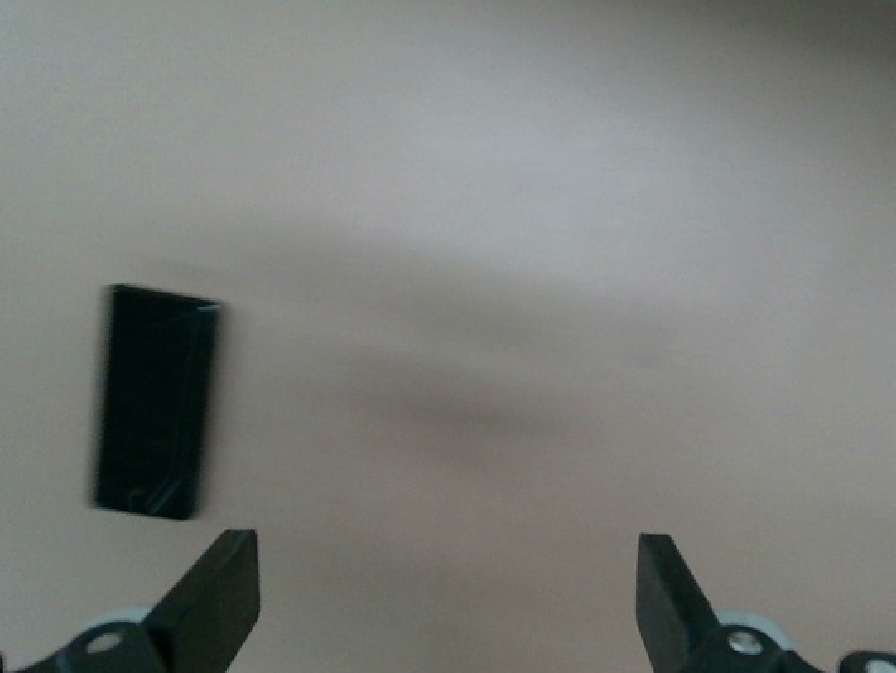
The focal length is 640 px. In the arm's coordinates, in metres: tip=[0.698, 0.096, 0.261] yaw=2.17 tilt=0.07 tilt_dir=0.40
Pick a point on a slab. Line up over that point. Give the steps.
Slab: pixel (154, 401)
Where the gripper would land: (480, 335)
Offset right in the image ≈ -0.219 m
Offset up in the image ≈ -0.041 m
Image right, in the arm's axes = (cos(yaw), sin(yaw)) = (cos(2.17), sin(2.17)) = (-0.564, 0.826)
Image up, in the arm's axes = (-sin(yaw), cos(yaw)) = (-0.826, -0.564)
Move = offset right × image right + offset up × image up = -0.219 × (-0.564, 0.826) + (-0.041) × (-0.826, -0.564) = (0.157, -0.158) m
Goal = tip + move = (0.698, 0.096) + (0.157, -0.158) = (0.855, -0.062) m
Length of the move = √(0.157² + (-0.158)²) = 0.223 m
Already lined up (within 0.02 m)? 0.223 ≥ 0.02, so no
